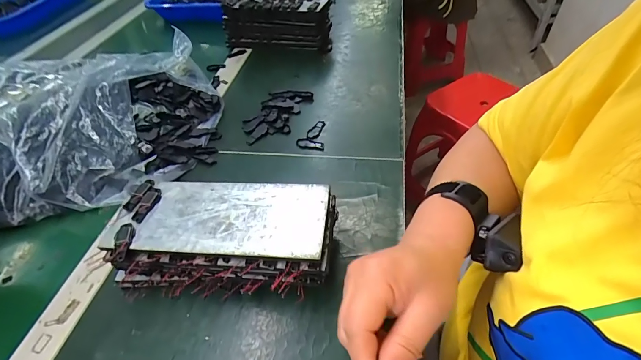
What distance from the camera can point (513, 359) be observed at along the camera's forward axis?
0.23 metres

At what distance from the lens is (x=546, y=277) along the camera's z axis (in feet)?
0.70

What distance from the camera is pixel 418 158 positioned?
138.5 centimetres

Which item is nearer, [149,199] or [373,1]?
[149,199]

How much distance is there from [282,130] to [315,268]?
25.4 centimetres

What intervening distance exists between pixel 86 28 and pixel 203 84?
118.2 centimetres

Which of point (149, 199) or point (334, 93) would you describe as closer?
point (149, 199)

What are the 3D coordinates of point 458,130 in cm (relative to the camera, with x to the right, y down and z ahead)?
(42.9, -15.5, 101.4)

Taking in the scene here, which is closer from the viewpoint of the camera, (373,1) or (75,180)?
(75,180)

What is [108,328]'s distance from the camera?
296 mm

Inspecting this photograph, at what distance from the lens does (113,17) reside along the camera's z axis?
4.142 feet

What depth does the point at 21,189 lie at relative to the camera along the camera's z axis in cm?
38.4

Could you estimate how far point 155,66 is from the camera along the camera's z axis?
1.910 feet

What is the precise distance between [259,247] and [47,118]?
1.098ft

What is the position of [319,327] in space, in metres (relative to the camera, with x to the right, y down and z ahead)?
(-0.001, 0.125, 0.276)

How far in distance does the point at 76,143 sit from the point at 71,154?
0.01m

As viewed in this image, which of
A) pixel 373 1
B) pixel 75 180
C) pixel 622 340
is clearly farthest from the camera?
pixel 373 1

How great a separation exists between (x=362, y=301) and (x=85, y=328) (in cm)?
26.9

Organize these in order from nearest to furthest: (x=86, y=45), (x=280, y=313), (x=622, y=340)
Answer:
1. (x=622, y=340)
2. (x=280, y=313)
3. (x=86, y=45)

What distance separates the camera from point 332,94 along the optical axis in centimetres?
52.6

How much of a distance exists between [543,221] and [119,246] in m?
0.34

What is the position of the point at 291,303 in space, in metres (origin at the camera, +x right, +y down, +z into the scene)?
(-0.026, 0.111, 0.292)

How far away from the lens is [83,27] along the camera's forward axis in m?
1.33
